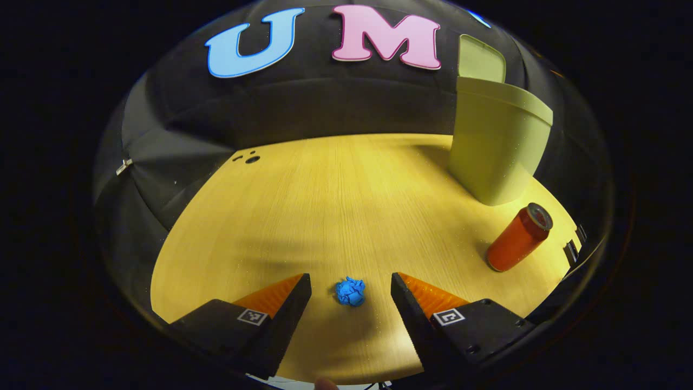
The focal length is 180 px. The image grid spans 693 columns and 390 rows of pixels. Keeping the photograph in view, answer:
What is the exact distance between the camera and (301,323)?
0.152 m

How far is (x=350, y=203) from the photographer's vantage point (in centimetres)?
32.0

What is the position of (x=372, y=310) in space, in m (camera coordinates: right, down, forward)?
(0.028, 0.150, 0.167)

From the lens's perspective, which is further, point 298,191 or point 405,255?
point 298,191

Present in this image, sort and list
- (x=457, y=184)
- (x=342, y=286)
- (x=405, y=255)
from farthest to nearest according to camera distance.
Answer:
(x=457, y=184)
(x=405, y=255)
(x=342, y=286)

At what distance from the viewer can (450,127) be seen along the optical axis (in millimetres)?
564

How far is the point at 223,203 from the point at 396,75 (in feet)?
2.104

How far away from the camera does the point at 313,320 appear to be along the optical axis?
0.512 ft

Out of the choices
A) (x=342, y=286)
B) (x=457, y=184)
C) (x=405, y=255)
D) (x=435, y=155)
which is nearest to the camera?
(x=342, y=286)

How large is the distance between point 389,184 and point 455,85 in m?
0.496

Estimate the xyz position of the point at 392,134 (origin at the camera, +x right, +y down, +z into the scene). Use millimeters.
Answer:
(168, -278, 604)

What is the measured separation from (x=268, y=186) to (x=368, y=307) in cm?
34.7

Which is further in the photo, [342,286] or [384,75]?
[384,75]

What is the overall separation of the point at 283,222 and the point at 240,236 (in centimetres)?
8.9

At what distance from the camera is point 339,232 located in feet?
0.880

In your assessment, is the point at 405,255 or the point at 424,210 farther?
the point at 424,210

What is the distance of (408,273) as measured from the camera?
203mm

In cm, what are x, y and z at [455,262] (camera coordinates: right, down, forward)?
(15.7, 10.6, 20.5)

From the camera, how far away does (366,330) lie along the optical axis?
145 millimetres

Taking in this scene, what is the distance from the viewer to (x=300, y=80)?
38.4 cm

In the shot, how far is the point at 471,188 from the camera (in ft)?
1.072

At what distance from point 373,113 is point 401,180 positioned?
0.326 meters

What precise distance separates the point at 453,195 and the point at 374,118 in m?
0.404
